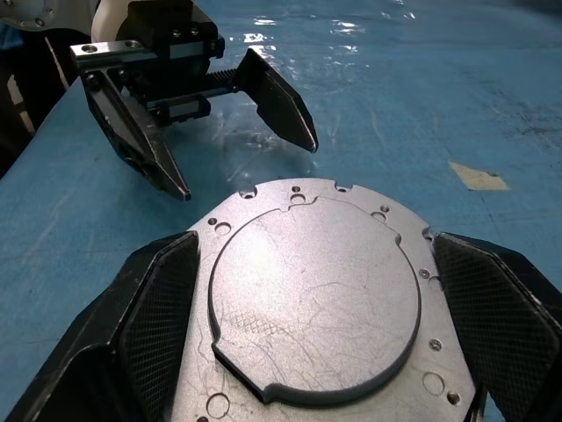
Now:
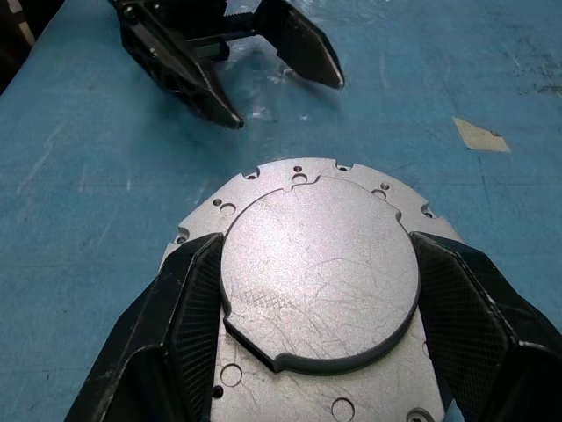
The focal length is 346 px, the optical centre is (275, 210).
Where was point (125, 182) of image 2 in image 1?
[133, 246]
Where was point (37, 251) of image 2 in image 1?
[42, 324]
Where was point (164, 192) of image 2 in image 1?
hidden
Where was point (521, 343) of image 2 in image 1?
on the gripper
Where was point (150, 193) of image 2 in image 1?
hidden
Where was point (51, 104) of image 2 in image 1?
[57, 175]
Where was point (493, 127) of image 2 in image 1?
[489, 168]
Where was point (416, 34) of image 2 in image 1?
[400, 93]
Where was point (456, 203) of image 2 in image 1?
hidden
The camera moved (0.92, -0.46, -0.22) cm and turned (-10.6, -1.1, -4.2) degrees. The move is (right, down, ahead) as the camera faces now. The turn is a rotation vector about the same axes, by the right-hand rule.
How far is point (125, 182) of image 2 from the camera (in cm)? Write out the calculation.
Match in image 1: (133, 246)
Lens distortion: small
Corrected for the turn = (133, 246) rotated by (10.6, 1.1, 4.2) degrees = (141, 172)
Disparity in x = 141 - 125 = 16 px
Pixels from centre = 141 - 275 = -134 px
Depth = (focal length * move right - pixels from centre * move ahead) / disparity = (346 * 0.92 - (-134) * (-0.22)) / 16 = (318.32 - 29.48) / 16 = 288.84 / 16 = 18.1 cm
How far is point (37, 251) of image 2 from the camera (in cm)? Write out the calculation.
Match in image 1: (42, 324)
Lens distortion: small
Corrected for the turn = (42, 324) rotated by (10.6, 1.1, 4.2) degrees = (55, 239)
Disparity in x = 55 - 37 = 18 px
Pixels from centre = 55 - 275 = -220 px
Depth = (focal length * move right - pixels from centre * move ahead) / disparity = (346 * 0.92 - (-220) * (-0.22)) / 18 = (318.32 - 48.4) / 18 = 269.92 / 18 = 15.0 cm
